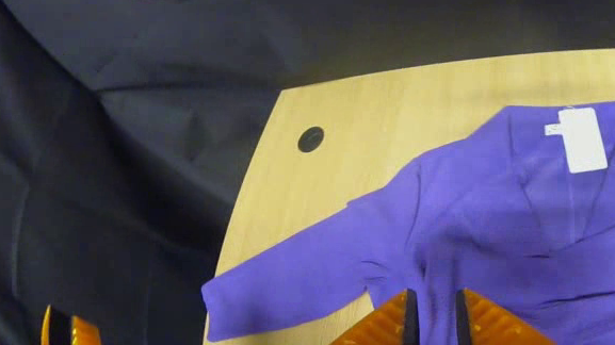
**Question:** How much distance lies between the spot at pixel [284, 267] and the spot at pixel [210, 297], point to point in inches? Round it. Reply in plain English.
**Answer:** It comes to 7 inches.

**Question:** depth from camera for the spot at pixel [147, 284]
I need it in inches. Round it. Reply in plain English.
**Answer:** Depth: 37 inches.

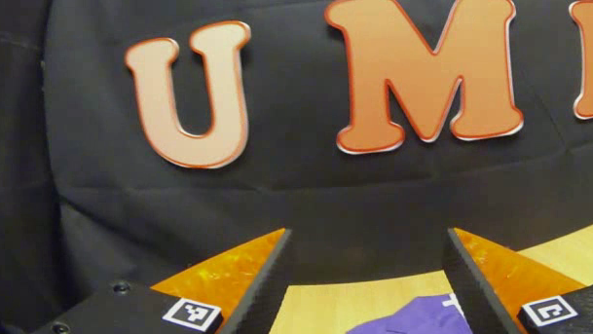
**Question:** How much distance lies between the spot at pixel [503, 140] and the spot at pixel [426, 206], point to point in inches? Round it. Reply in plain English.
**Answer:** It comes to 9 inches.

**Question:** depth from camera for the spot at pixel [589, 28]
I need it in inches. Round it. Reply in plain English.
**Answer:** Depth: 14 inches.

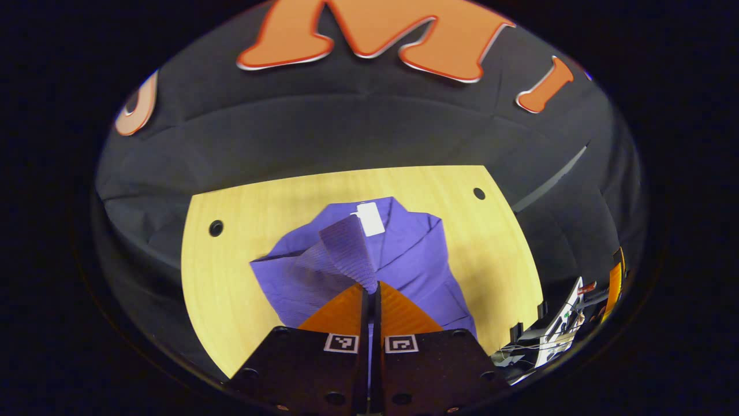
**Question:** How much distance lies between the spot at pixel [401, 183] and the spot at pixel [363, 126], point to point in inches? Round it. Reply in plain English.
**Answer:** It comes to 10 inches.

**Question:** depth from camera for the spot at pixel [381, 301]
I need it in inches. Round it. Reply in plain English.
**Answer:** Depth: 4 inches.

